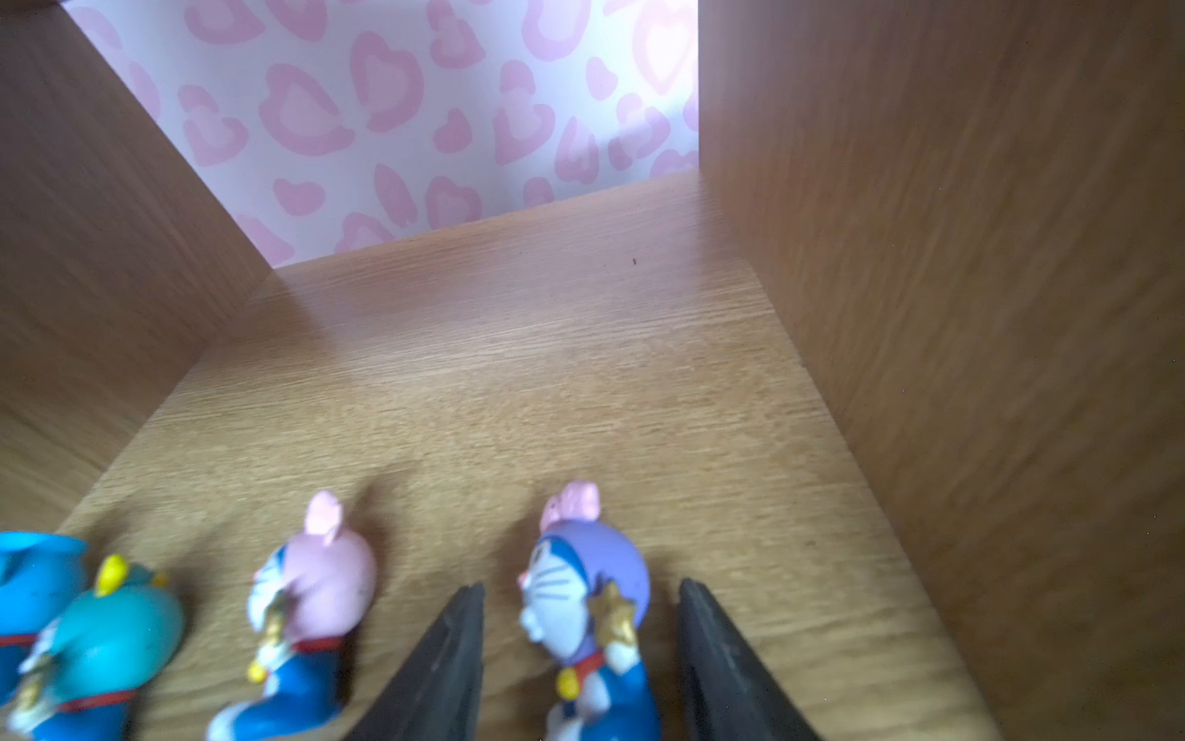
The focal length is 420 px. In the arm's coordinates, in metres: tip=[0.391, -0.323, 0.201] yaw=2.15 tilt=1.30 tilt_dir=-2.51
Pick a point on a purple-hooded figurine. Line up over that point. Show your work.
Purple-hooded figurine: pixel (587, 597)
Going straight down, the gripper lands at: (579, 603)
Gap right in the image ≈ 0.004 m
Gap up in the image ≈ -0.005 m
Image right, in the arm's axes = (cos(yaw), sin(yaw)) = (cos(2.15), sin(2.15)) = (-0.547, 0.837)
Image up, in the arm's axes = (-sin(yaw), cos(yaw)) = (-0.837, -0.547)
Move = gap right × image right + gap up × image up = 0.004 × (-0.547, 0.837) + (-0.005) × (-0.837, -0.547) = (0.002, 0.006) m
Goal = tip + move = (0.391, -0.323) + (0.002, 0.006) = (0.393, -0.317) m
Length of the move = √(0.002² + 0.006²) = 0.006 m
Lined up before moving (within 0.02 m)? 0.006 < 0.02, so yes
